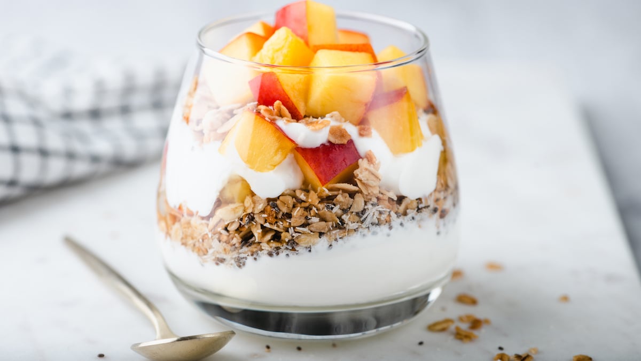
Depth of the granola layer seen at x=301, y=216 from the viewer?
Its depth is about 29.8cm.
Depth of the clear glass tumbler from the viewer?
29.8cm.
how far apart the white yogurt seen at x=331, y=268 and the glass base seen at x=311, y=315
They're about 1.8cm apart.
